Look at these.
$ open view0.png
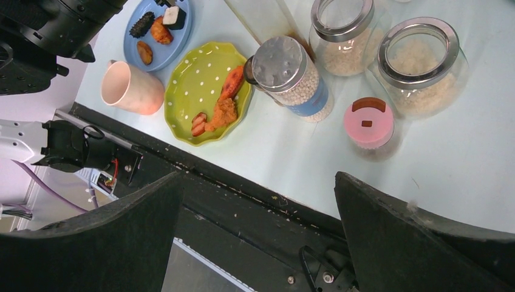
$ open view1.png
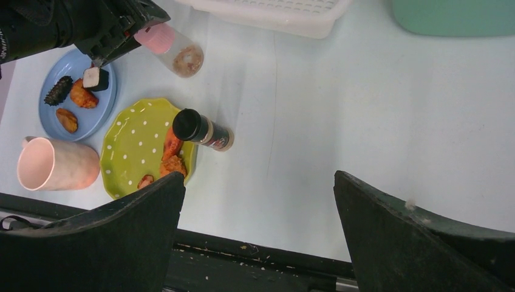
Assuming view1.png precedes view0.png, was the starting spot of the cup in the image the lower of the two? yes
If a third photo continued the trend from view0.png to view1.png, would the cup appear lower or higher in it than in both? lower
